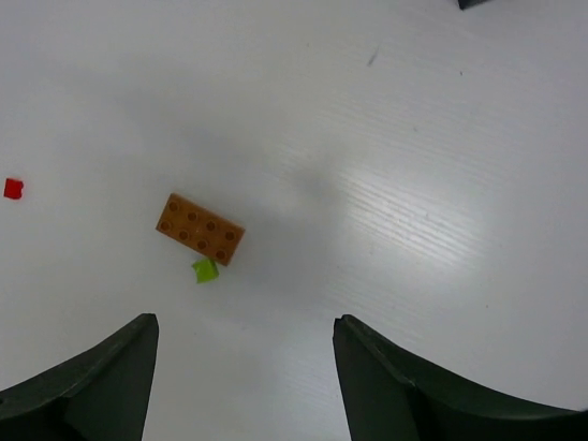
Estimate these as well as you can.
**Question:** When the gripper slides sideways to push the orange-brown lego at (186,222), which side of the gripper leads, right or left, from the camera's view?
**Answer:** Left

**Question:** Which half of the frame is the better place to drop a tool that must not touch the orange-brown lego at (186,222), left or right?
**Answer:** Right

